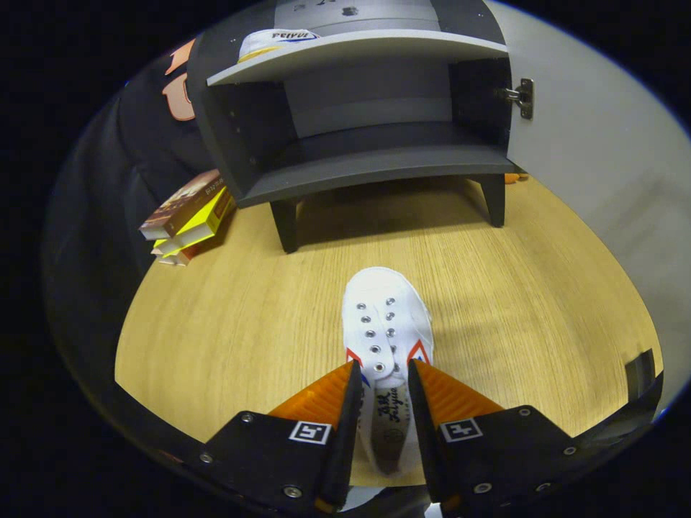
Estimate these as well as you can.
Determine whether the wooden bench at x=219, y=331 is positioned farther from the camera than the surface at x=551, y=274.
yes
